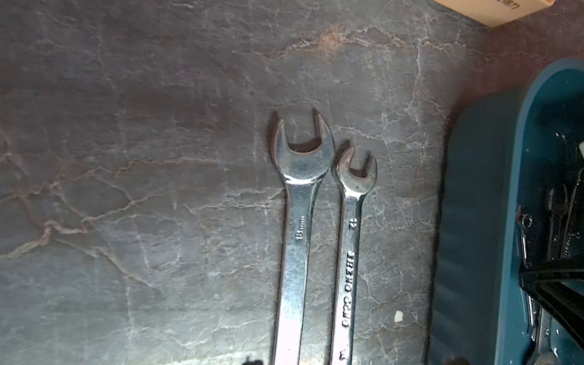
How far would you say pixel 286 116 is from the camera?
19.1cm

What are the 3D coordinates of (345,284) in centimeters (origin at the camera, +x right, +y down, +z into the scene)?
(3.2, 5.5, 20.4)

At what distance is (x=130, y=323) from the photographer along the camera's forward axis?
17.4 cm

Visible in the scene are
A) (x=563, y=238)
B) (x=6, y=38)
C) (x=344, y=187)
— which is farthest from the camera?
(x=563, y=238)

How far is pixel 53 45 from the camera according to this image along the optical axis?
0.16m

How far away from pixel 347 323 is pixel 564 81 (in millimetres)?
187

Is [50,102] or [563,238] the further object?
[563,238]

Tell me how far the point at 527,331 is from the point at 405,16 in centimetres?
24.0

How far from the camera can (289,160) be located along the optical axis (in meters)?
0.19

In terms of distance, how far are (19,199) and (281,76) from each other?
0.12 meters

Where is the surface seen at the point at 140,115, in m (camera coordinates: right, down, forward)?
(-0.065, -0.028, 0.171)

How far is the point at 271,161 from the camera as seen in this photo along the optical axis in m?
0.19

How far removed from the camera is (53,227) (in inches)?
6.48

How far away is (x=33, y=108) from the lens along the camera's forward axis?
0.527ft

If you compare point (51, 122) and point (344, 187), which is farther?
point (344, 187)

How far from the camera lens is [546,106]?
227 millimetres

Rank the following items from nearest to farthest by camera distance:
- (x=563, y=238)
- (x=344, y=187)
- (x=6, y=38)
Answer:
(x=6, y=38) < (x=344, y=187) < (x=563, y=238)

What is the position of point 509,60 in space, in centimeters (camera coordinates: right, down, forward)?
(16.3, -8.6, 24.0)

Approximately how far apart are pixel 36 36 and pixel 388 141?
6.67 inches

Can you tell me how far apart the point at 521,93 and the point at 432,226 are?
96 millimetres

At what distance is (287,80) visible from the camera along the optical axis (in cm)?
19.1

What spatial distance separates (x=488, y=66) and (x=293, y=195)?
16.9 centimetres
